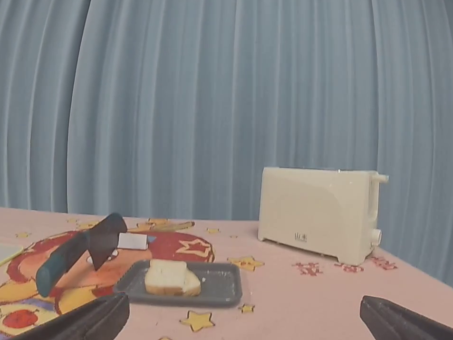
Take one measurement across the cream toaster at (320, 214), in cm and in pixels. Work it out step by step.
Actual size ≈ 14.9 cm
Edges: (316, 252), (326, 169)
Size in the image = √((326 - 316)² + (252 - 169)²) = 84 px
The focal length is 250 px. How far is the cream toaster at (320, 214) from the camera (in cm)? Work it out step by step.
Depth = focal length × actual size / size in the image = 250 × 14.9 / 84 = 44.3 cm
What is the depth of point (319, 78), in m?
1.159
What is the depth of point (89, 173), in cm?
109.7
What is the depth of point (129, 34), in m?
1.065
